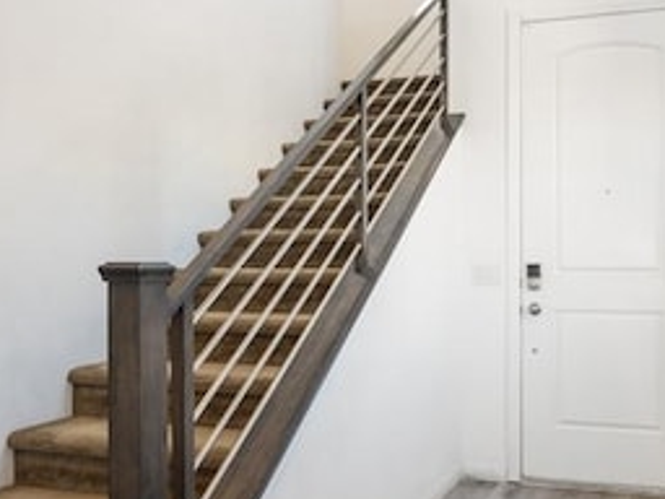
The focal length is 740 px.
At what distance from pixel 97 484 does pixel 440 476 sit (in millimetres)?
1507

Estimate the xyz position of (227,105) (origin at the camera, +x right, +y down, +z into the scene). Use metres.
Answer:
(-0.49, -0.72, 3.86)

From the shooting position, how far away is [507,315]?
3586 mm

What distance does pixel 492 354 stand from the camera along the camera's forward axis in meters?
3.62

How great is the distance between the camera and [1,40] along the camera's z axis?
2.72 m

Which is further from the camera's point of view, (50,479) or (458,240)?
(458,240)

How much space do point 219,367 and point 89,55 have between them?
51.0 inches

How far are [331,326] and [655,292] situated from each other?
1735 mm

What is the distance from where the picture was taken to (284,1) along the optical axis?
4373 millimetres

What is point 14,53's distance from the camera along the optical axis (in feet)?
9.07

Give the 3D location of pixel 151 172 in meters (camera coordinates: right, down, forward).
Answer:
(-0.73, -0.32, 3.35)

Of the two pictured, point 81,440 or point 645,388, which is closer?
point 81,440

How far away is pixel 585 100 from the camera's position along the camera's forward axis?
3.44 metres

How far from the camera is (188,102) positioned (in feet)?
11.8

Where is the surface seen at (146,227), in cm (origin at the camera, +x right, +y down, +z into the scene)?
(-74, -9, 332)

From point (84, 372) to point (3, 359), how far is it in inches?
11.1

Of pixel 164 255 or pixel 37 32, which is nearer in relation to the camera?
pixel 37 32

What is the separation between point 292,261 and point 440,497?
1275mm

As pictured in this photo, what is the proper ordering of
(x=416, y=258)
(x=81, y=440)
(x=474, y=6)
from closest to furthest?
(x=81, y=440) → (x=416, y=258) → (x=474, y=6)

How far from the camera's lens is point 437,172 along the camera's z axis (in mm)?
3378

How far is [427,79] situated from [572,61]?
913 millimetres

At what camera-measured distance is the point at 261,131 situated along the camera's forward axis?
414 cm

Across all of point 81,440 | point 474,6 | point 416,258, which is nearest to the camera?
point 81,440
